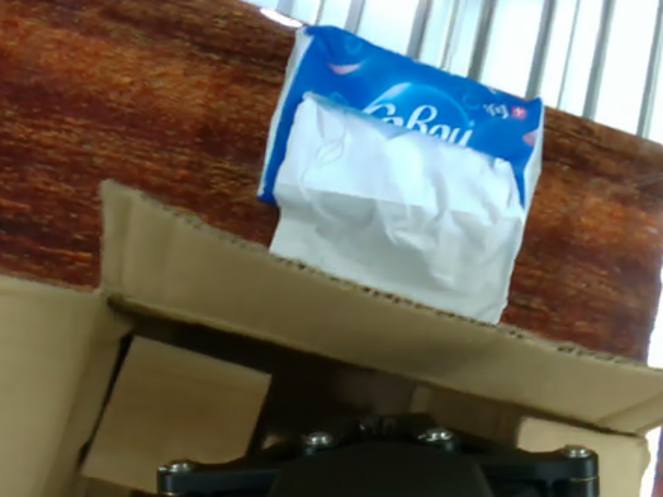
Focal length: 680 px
Operator: What's the z-distance of the box seen at x=347, y=300 from the camera?
Robot: 7.6 inches
Operator: What's the z-distance of the spot at pixel x=241, y=307 from the camera?
Robot: 8.6 inches
Operator: What's the z-distance of the spot at pixel x=125, y=472 from the camera?
Robot: 11.5 inches
Operator: What's the z-distance of the spot at pixel x=133, y=57 from the camera?
Robot: 15.0 inches
Operator: What's the z-distance of the spot at pixel x=88, y=326 from the camera?
Robot: 8.8 inches
